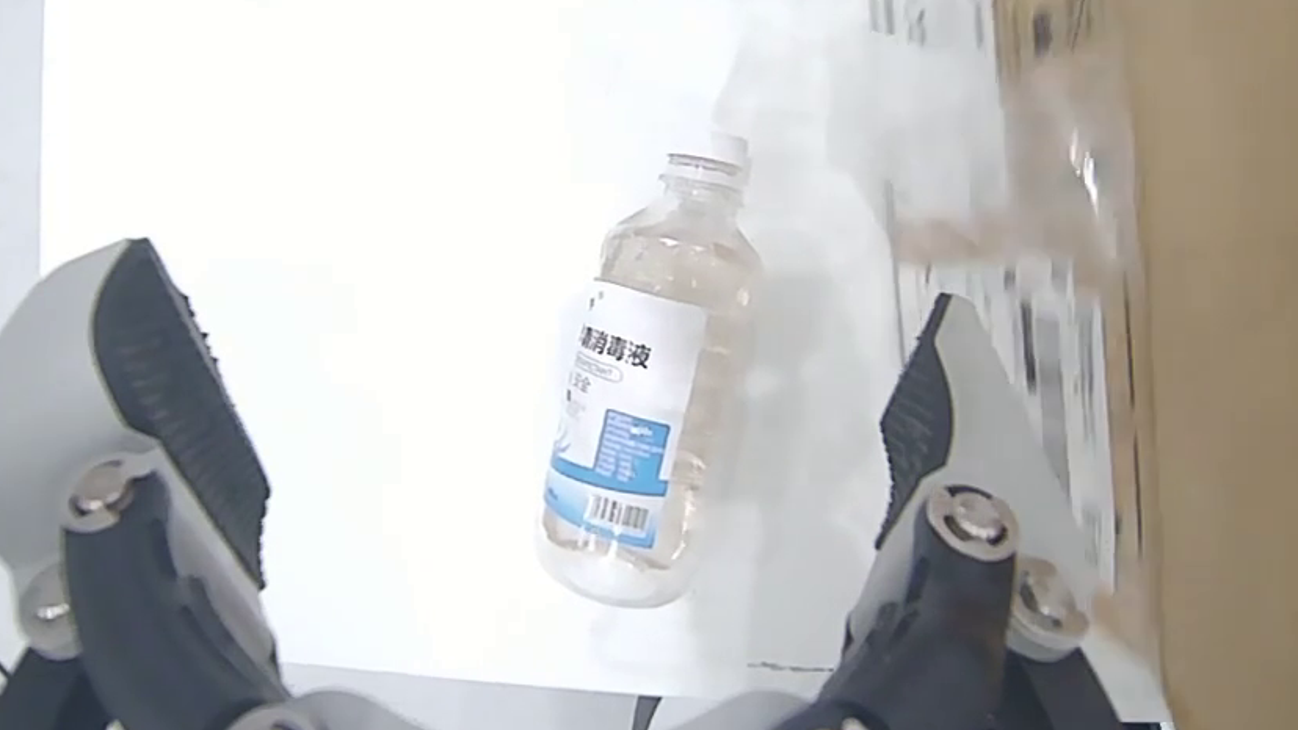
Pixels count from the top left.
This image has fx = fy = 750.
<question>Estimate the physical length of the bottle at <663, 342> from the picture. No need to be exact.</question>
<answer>It's about 7 inches long.</answer>
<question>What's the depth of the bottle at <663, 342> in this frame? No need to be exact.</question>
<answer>10 inches or so.</answer>
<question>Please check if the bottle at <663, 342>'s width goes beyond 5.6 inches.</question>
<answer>no</answer>
